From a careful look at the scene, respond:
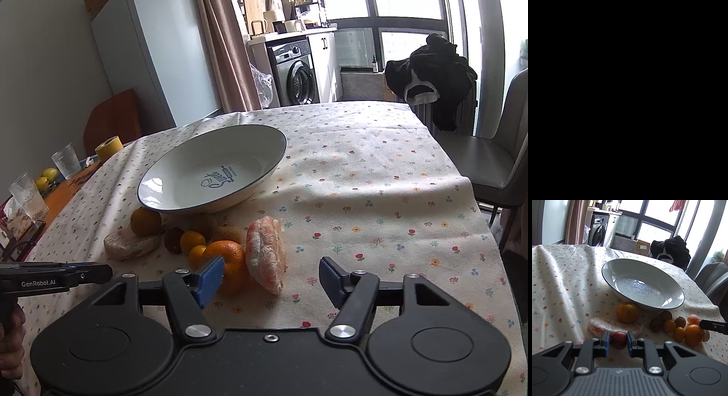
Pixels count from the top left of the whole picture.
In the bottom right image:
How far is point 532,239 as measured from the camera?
64.7 cm

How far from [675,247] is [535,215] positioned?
1.270m

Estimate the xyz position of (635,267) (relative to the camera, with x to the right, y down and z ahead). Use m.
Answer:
(0.018, -0.087, 0.352)

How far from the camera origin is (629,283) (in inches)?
12.16

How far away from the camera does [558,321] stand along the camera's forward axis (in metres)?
0.170

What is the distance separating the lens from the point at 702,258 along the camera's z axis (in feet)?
3.731

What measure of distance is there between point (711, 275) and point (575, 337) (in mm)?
1303

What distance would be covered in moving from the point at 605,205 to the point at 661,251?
4.070 ft

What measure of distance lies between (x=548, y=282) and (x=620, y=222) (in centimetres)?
283.6

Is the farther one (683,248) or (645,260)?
(683,248)

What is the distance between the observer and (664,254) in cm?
119.2

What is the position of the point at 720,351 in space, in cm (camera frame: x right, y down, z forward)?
(22.9, 12.6, 22.5)

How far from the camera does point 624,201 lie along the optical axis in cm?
218.2

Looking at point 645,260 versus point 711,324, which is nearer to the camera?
point 711,324

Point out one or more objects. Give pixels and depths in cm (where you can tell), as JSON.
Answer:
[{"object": "floral tablecloth", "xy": [545, 296], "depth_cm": 19.8}, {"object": "mandarin", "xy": [628, 312], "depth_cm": 19.5}, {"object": "grey chair", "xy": [715, 279]}, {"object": "white bowl", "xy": [677, 304], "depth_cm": 25.1}, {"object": "small red fruit", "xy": [618, 340], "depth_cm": 12.2}]

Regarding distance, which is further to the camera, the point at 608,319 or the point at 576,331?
the point at 608,319

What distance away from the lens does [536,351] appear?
0.121 meters

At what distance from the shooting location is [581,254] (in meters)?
0.394
